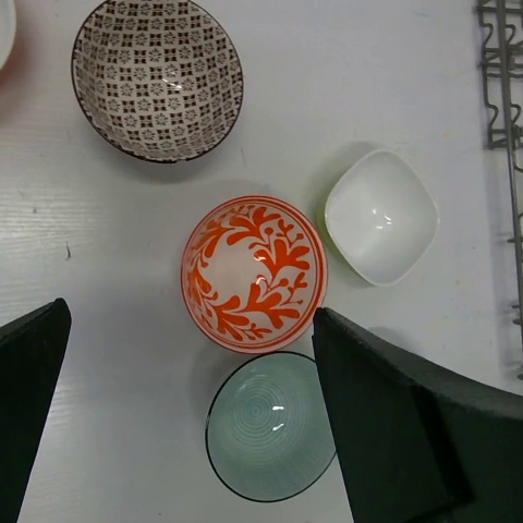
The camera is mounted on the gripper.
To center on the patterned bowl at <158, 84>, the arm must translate left.
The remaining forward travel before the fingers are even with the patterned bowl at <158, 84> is 22.7 cm.
